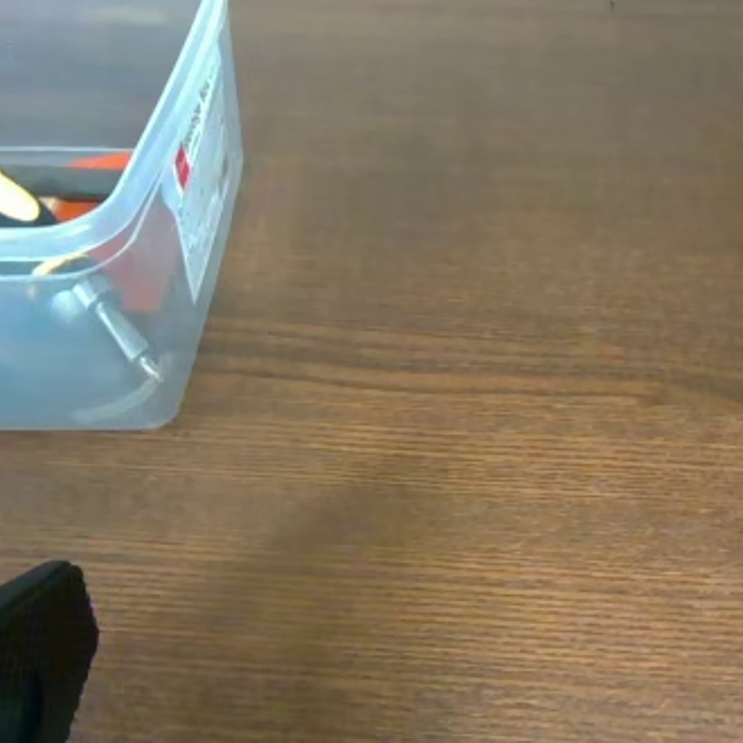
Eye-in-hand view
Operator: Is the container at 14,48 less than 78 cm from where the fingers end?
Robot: Yes.
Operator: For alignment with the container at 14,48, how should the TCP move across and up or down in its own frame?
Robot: Left: 18.4 cm and up: 5.4 cm.
